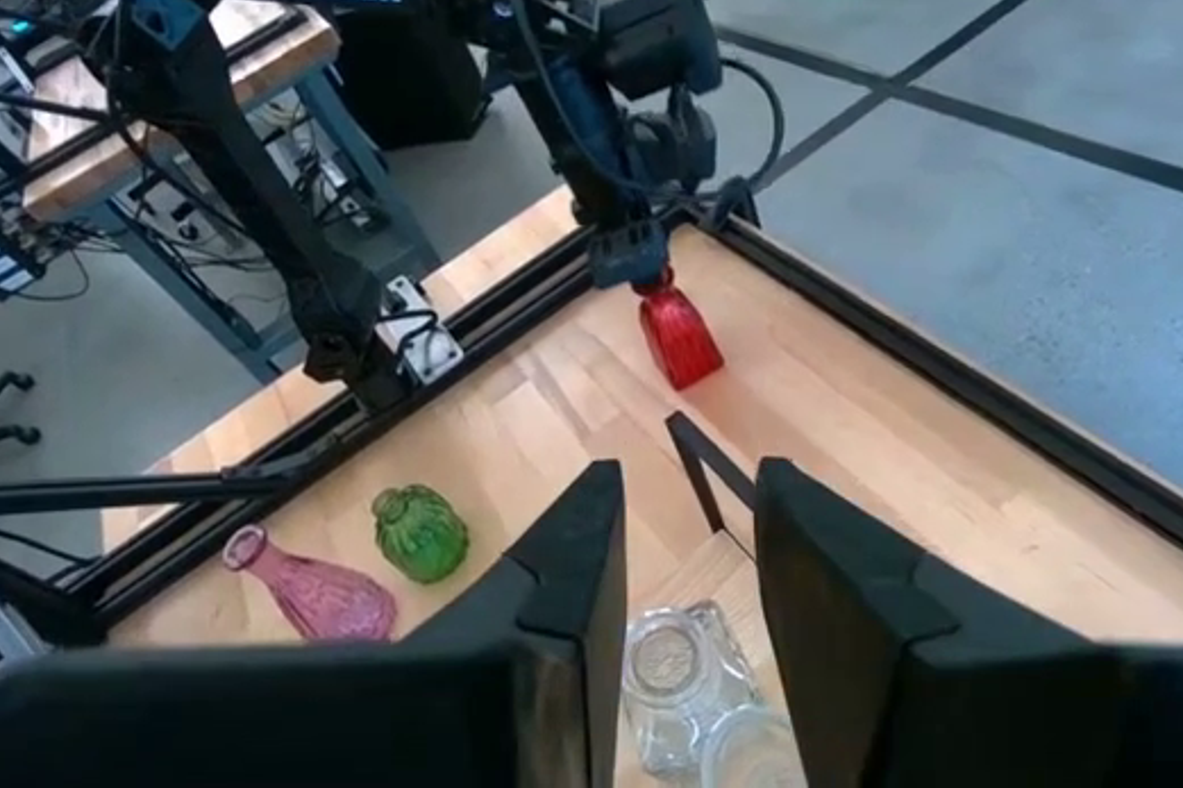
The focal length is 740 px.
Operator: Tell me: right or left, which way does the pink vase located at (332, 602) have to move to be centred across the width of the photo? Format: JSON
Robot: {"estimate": "right"}
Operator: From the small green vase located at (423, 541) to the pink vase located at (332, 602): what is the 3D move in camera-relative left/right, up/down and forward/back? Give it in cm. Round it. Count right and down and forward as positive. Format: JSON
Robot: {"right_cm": -6, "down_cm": 4, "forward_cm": -3}
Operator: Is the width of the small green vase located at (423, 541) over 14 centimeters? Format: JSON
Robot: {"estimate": false}
